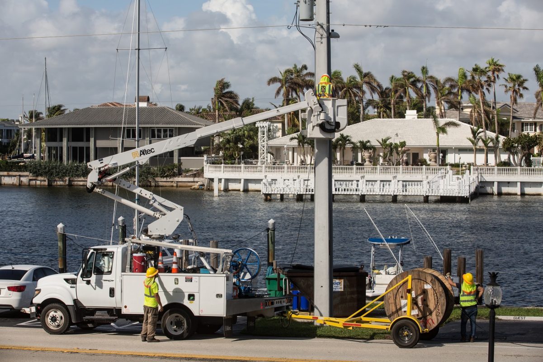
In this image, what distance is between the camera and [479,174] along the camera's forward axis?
75125mm

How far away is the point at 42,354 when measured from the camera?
579 inches

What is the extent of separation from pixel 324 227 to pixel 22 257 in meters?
25.3

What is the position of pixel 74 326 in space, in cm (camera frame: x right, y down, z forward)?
(-522, 386, 1834)

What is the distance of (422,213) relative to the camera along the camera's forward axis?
60.8 metres

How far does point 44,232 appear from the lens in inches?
1921

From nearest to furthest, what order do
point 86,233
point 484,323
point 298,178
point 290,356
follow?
point 290,356
point 484,323
point 86,233
point 298,178

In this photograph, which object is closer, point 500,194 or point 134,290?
point 134,290

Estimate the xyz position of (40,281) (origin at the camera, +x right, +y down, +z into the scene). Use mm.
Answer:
(-5846, 2541, 17453)

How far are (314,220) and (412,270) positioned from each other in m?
2.81

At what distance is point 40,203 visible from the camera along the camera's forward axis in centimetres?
7219

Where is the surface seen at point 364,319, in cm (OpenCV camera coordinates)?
(217, 324, 1620)

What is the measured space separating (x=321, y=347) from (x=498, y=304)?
174 inches

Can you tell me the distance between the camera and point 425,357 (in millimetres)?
14391

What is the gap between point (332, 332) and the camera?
55.4 feet

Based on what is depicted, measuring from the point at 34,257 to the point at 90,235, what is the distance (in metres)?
9.44

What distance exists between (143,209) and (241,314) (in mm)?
5897

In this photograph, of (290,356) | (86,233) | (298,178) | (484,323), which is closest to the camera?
(290,356)

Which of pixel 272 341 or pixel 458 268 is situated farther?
pixel 458 268

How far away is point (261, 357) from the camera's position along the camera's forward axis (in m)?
14.5

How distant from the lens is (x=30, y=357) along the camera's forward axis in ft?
47.1

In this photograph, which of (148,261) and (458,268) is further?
(458,268)

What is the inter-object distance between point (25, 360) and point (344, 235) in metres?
33.8
